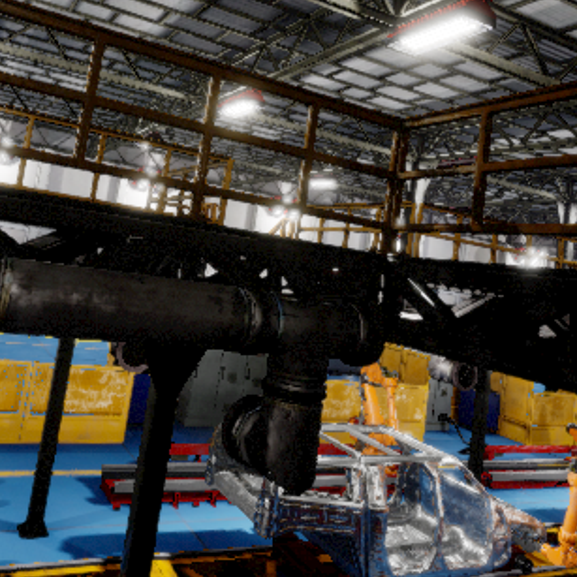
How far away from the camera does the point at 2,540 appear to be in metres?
8.01

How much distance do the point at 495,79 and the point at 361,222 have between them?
34.8ft

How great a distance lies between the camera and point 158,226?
15.5 feet

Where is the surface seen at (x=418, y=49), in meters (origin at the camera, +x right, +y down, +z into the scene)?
(2.05, -3.84, 9.30)

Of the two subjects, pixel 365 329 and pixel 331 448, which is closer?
pixel 365 329

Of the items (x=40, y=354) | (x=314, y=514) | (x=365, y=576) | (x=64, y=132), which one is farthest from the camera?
(x=64, y=132)

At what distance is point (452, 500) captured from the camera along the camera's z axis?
9.72m

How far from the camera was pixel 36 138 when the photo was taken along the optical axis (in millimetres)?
27398

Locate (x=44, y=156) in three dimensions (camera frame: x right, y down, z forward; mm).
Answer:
(-1792, -968, 4162)

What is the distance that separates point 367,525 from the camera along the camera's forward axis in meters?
7.56

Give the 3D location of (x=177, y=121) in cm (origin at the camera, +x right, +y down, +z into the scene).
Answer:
(-90, -136, 465)

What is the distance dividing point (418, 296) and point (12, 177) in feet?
86.4

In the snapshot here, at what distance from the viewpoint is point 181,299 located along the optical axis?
4.30 m

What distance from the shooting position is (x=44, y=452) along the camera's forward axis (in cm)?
822

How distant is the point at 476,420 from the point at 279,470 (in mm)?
8490

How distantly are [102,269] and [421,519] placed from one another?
25.3 feet

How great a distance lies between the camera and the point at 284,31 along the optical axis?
12579 millimetres

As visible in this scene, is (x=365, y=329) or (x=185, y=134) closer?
(x=365, y=329)

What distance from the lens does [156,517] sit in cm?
494

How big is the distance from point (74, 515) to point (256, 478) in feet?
9.05

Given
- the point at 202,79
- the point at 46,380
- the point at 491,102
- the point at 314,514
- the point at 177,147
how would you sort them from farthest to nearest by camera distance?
the point at 202,79
the point at 46,380
the point at 177,147
the point at 314,514
the point at 491,102

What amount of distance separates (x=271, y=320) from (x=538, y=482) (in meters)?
12.0

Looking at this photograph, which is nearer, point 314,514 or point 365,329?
point 365,329
